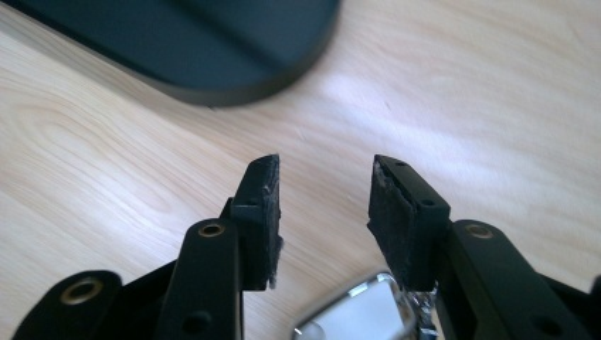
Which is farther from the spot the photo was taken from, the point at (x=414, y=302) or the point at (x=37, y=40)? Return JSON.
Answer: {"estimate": "point at (x=37, y=40)"}
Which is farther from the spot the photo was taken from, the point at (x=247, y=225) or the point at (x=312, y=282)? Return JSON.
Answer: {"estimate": "point at (x=312, y=282)"}
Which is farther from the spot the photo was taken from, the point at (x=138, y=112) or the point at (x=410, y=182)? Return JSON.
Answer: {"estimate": "point at (x=138, y=112)"}
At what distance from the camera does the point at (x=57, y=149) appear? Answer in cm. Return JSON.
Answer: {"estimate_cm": 19.4}
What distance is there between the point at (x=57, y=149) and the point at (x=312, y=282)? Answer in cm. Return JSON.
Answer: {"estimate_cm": 18.0}
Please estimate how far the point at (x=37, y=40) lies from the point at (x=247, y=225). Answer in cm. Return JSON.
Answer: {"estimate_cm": 23.2}
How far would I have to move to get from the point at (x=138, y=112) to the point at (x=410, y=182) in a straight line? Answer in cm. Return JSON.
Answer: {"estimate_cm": 17.9}
